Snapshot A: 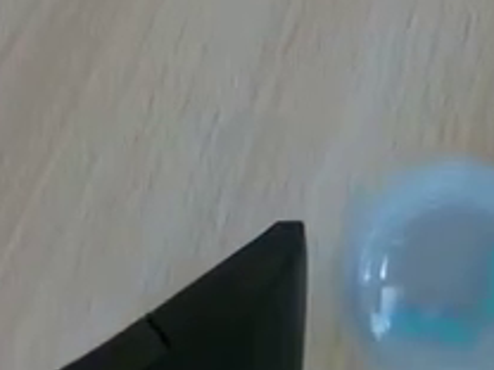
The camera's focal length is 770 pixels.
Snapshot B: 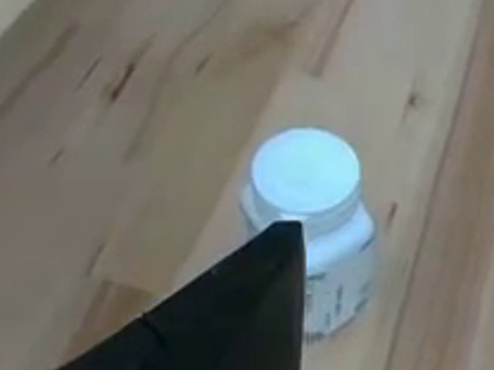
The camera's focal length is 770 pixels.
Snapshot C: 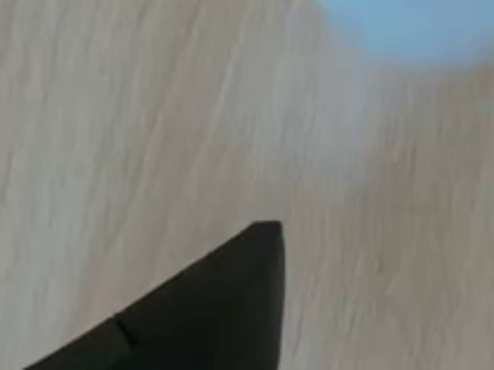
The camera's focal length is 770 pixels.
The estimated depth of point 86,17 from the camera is seventeen centimetres.
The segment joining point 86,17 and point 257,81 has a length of four centimetres.
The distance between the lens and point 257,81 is sixteen centimetres.
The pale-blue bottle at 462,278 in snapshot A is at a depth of fifteen centimetres.
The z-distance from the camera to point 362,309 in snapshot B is thirty-three centimetres.
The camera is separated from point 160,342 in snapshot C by seven centimetres.
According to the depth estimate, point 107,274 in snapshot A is seventeen centimetres from the camera.
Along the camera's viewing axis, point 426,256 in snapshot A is fifteen centimetres out.
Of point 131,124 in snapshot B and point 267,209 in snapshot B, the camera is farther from point 131,124 in snapshot B.
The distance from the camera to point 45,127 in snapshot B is forty-one centimetres.
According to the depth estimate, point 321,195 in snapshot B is twenty-seven centimetres from the camera.
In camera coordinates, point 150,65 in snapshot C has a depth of seventeen centimetres.
